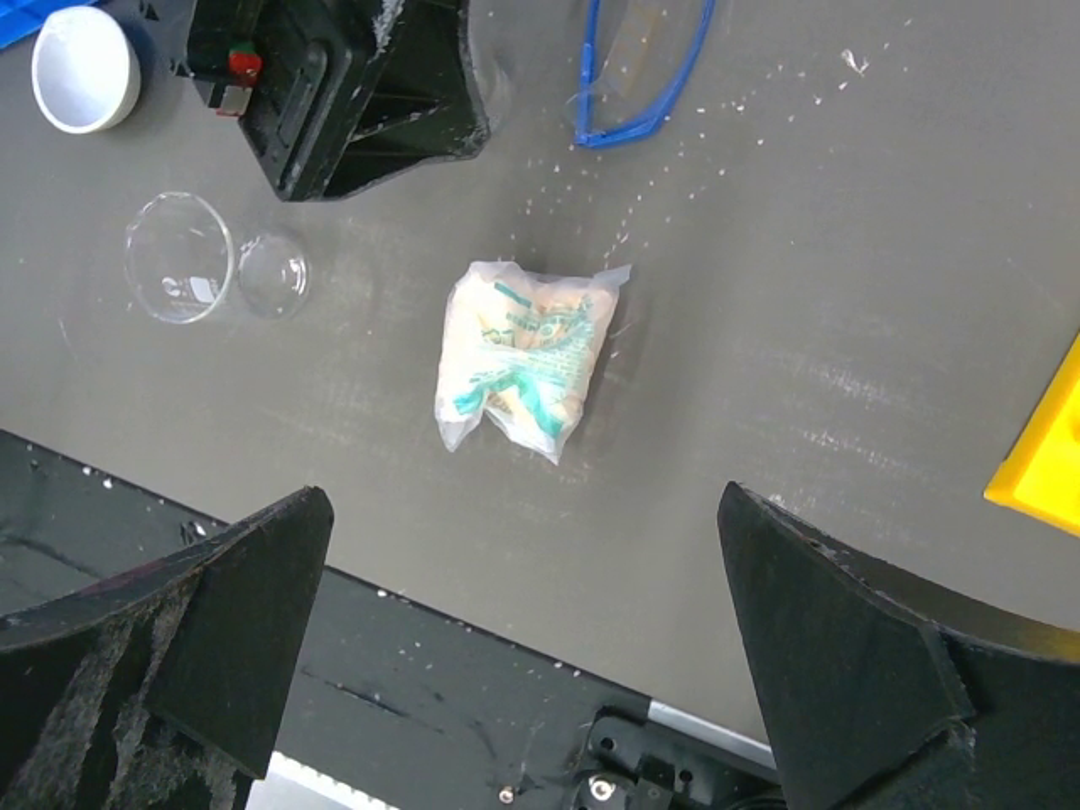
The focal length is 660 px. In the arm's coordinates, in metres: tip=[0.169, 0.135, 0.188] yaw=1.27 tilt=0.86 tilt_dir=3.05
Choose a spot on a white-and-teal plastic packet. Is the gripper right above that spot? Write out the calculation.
White-and-teal plastic packet: at (523, 336)
Spot straight below the gripper: (614, 439)
Error right in the image ~ -0.039 m
Error up in the image ~ 0.049 m
Image right, in the arm's axes = (cos(yaw), sin(yaw)) = (cos(1.27), sin(1.27)) = (0.296, 0.955)
Image up, in the arm's axes = (-sin(yaw), cos(yaw)) = (-0.955, 0.296)
Move = error right * image right + error up * image up = -0.039 * (0.296, 0.955) + 0.049 * (-0.955, 0.296) = (-0.058, -0.023) m
New position = tip + move = (0.169, 0.135) + (-0.058, -0.023) = (0.111, 0.112) m
Length of the move = sqrt((-0.058)**2 + (-0.023)**2) = 0.062 m
Lined up (within 0.02 m)? 0.062 >= 0.02, so no
